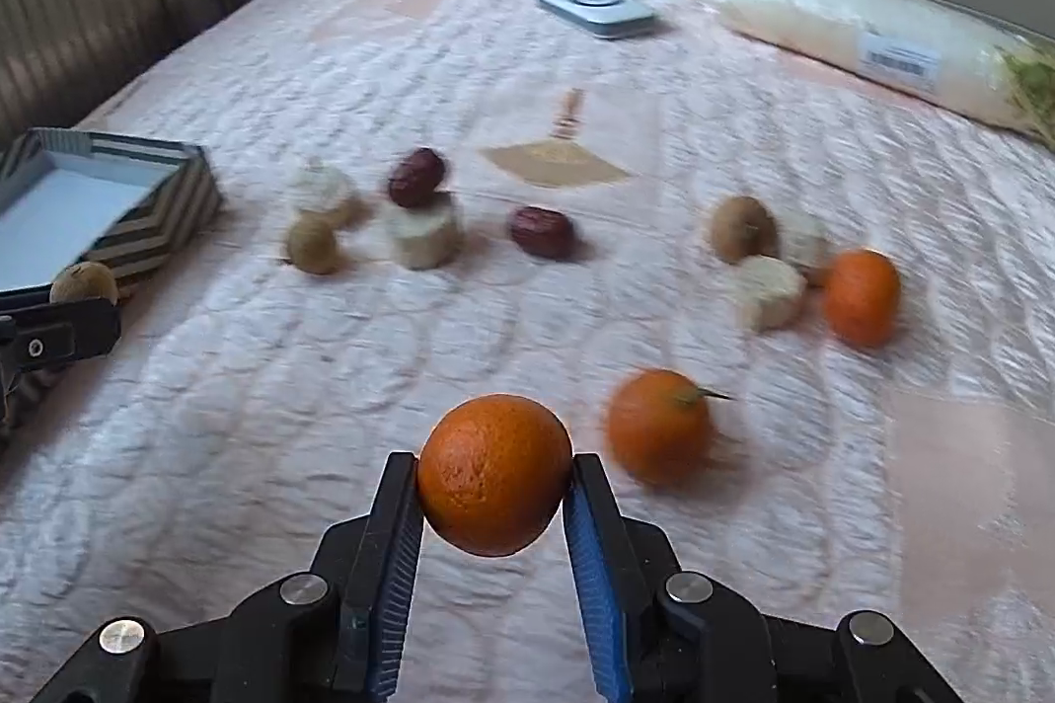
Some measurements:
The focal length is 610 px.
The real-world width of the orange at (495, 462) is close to 0.03 m.
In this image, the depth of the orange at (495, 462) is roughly 0.10 m.
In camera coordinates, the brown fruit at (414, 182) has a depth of 0.23 m.
